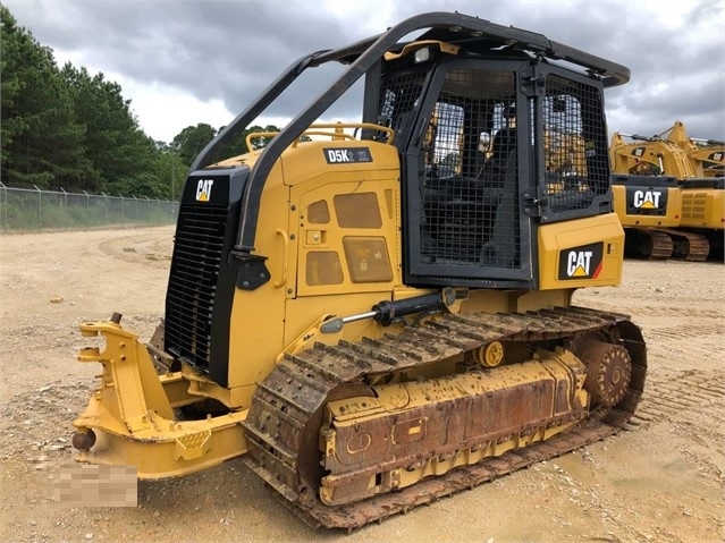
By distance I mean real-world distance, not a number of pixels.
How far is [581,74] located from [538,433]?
116 inches

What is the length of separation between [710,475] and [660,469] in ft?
1.10

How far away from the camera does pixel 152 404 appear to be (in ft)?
13.3

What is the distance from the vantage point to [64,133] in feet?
101

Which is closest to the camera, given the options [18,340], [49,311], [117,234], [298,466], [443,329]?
[298,466]

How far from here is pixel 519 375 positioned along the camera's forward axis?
4.75 meters

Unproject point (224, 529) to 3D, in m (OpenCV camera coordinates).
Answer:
(-0.81, 1.51, 3.67)

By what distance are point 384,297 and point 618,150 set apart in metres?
19.9

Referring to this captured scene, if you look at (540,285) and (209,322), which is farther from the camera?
(540,285)

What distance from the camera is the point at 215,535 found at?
361 centimetres

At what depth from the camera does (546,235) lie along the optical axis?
15.8 ft

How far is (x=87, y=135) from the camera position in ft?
122

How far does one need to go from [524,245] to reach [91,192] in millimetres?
35542

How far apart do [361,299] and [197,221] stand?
4.04 feet

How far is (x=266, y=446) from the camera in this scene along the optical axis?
12.1ft

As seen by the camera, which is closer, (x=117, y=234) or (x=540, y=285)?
(x=540, y=285)

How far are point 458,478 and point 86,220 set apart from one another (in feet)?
88.1

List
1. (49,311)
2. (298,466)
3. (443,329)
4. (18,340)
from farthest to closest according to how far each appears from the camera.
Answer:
(49,311)
(18,340)
(443,329)
(298,466)

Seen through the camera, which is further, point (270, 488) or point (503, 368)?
point (503, 368)

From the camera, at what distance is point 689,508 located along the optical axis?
4.13m

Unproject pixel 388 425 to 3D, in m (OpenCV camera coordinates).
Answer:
(0.16, 0.96, 3.91)

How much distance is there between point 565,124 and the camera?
5105 mm

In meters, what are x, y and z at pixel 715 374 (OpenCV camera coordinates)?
(4.03, 1.18, 7.17)
